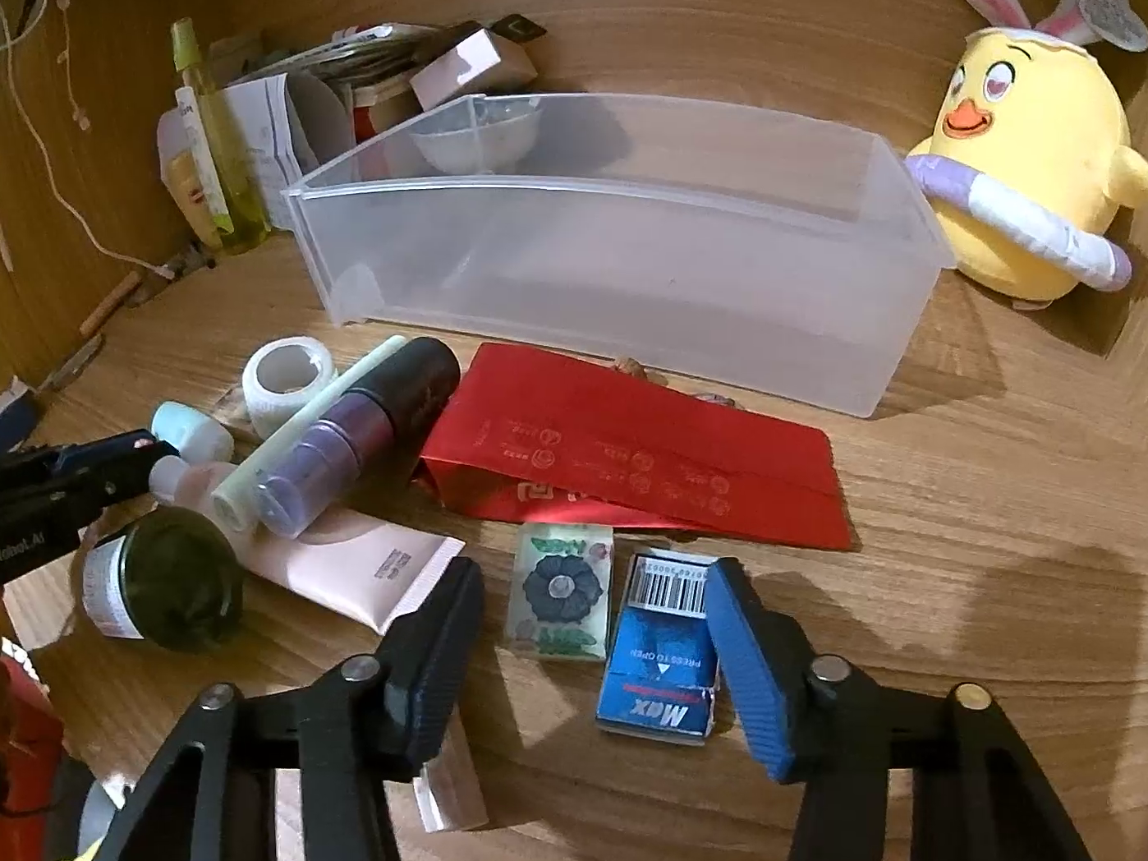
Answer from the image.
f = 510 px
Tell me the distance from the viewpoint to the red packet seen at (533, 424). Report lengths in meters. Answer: approximately 0.144 m
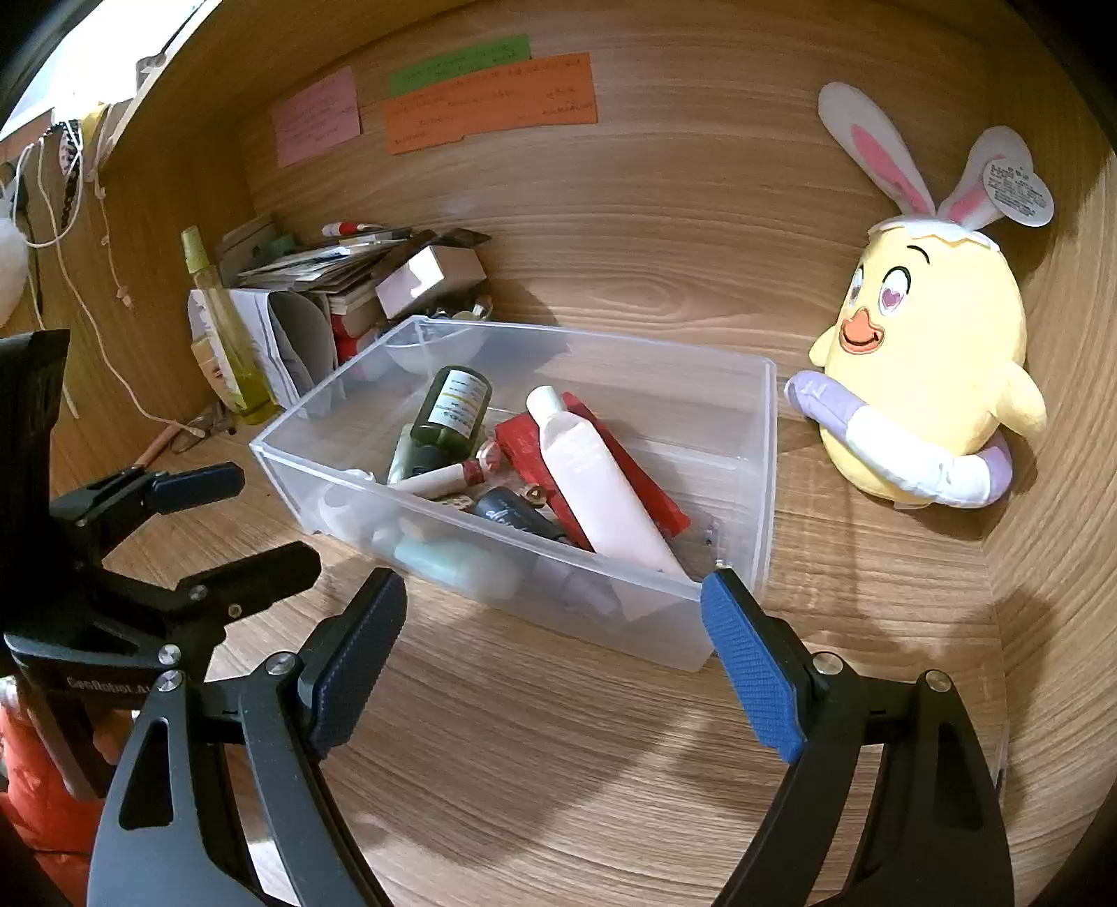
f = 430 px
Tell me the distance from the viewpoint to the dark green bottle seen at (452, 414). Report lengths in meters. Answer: approximately 0.255 m
